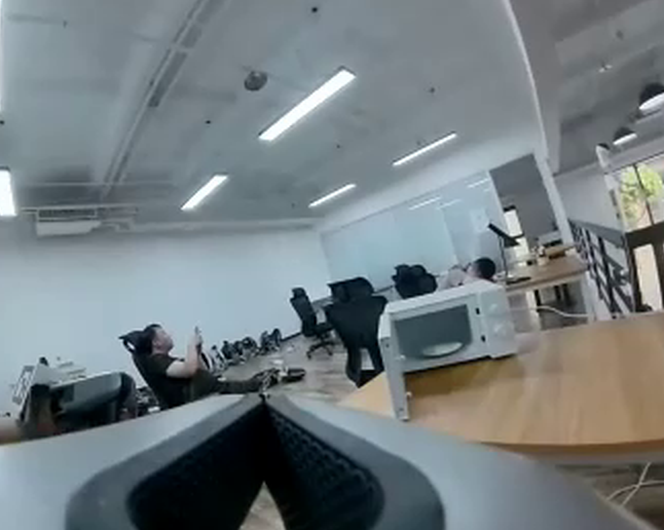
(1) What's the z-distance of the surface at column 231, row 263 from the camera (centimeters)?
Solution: Somewhere near 598.6 centimeters.
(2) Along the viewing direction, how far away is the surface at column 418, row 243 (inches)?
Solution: It's about 247.8 inches away.
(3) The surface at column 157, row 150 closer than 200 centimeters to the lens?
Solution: No.
